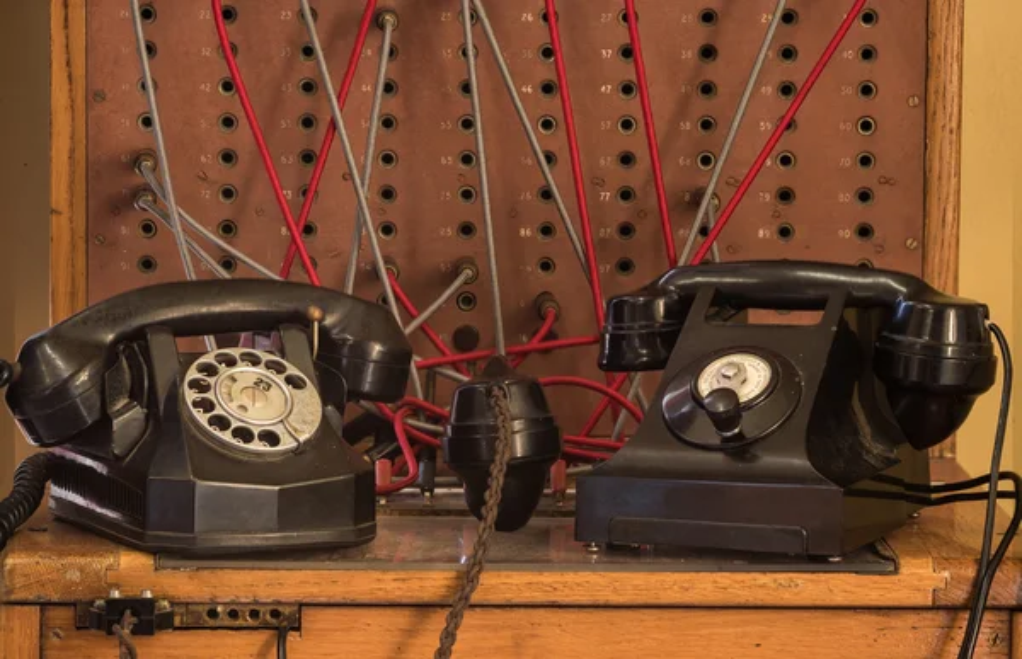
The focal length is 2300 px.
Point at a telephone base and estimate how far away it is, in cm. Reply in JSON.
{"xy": [743, 511], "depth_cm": 127.3}
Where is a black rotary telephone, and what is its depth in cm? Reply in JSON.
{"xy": [784, 406], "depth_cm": 131.7}
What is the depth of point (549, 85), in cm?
173.4
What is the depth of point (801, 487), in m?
1.262
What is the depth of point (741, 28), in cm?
172.3
